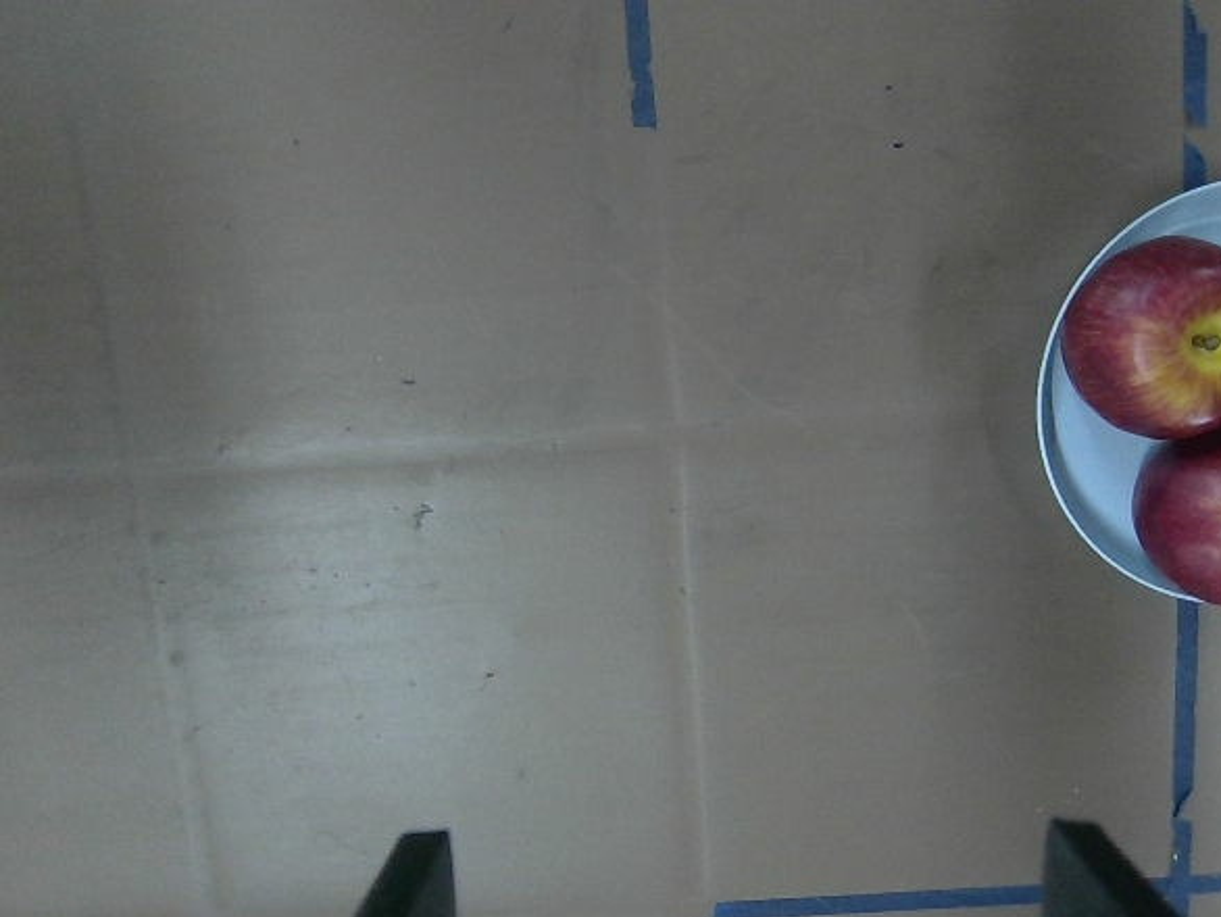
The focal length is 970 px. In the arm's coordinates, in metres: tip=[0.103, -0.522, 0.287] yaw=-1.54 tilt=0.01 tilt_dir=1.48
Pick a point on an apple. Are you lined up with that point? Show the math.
Apple: pixel (1174, 324)
Spot straight below the gripper: (708, 563)
Offset right in the image ≈ 0.173 m
Offset up in the image ≈ 0.100 m
Image right, in the arm's axes = (cos(yaw), sin(yaw)) = (cos(-1.54), sin(-1.54)) = (0.031, -1.000)
Image up, in the arm's axes = (-sin(yaw), cos(yaw)) = (1.000, 0.031)
Move = offset right × image right + offset up × image up = 0.173 × (0.031, -1.000) + 0.100 × (1.000, 0.031) = (0.105, -0.170) m
New position = tip + move = (0.103, -0.522) + (0.105, -0.170) = (0.208, -0.692) m
Length of the move = √(0.105² + (-0.170)²) = 0.200 m
Lined up (within 0.02 m)? 0.200 ≥ 0.02, so no
